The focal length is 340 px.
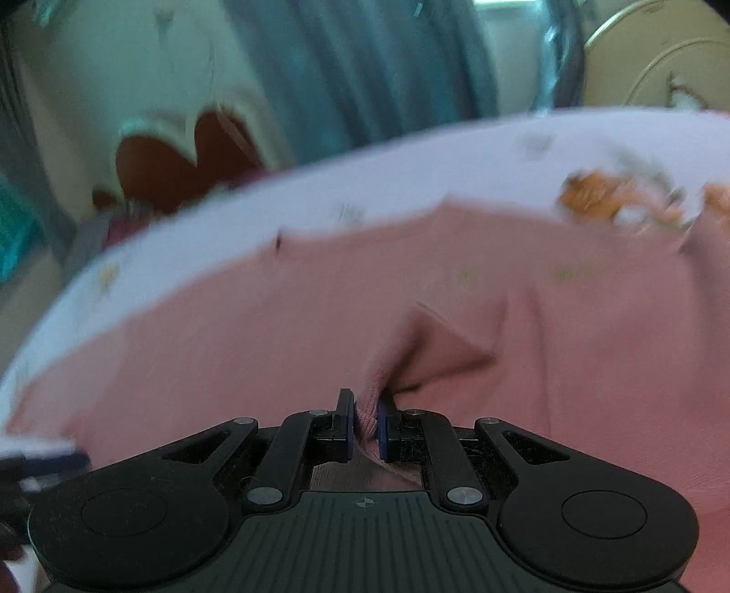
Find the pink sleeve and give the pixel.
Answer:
[438,351]

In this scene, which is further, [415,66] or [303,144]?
[303,144]

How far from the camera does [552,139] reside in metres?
0.334

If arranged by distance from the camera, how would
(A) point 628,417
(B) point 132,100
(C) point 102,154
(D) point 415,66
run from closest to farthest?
1. (A) point 628,417
2. (D) point 415,66
3. (B) point 132,100
4. (C) point 102,154

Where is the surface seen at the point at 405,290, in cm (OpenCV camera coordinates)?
(3.0, -1.9, 24.8)

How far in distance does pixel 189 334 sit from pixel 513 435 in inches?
12.53

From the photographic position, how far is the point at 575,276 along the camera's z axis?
199 mm

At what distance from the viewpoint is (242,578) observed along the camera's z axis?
1.44 inches

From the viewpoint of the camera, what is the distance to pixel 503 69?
925 millimetres

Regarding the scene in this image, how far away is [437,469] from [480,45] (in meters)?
1.239

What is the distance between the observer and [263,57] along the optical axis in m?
0.982

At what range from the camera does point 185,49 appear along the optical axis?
3.319 feet

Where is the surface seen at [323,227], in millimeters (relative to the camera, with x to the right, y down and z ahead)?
(-46, -98, 371)

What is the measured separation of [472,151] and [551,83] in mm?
937

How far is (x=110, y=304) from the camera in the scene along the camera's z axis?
504mm

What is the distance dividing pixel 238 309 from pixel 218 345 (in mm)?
42

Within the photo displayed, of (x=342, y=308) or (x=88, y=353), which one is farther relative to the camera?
(x=88, y=353)

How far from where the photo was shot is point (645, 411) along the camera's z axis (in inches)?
4.82
